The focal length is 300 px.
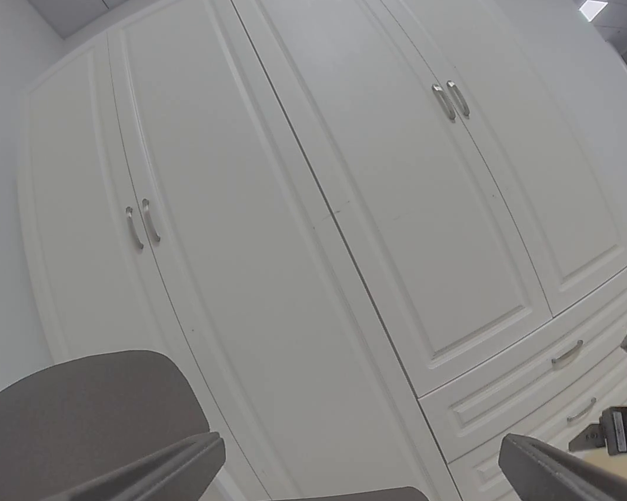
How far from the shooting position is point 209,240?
25.98 inches

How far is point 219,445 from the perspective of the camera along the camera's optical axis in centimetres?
8.7

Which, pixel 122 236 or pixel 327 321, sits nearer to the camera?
pixel 327 321

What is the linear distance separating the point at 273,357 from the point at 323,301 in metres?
0.159

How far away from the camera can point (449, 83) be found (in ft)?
2.293

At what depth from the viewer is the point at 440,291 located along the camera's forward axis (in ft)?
2.028

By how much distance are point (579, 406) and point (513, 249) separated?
1.549 ft

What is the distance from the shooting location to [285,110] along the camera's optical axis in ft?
2.309

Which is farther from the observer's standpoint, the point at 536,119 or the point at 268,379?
the point at 536,119

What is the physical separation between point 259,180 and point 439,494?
2.756 feet

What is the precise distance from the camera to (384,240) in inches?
25.26

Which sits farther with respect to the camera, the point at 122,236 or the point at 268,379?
the point at 122,236

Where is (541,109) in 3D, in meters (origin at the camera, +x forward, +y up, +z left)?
(0.684, 0.425, -0.623)

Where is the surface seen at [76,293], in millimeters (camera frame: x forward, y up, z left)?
(661, -89, 591)

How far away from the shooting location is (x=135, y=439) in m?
0.393

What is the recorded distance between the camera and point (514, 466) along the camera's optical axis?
0.212 feet

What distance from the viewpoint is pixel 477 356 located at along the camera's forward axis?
58.7 centimetres

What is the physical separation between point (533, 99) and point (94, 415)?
1.209 metres

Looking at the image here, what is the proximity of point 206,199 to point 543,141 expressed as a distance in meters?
0.867

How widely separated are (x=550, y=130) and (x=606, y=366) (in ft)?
2.234

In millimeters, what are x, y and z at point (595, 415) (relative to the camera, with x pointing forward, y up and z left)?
(529, -431, -755)
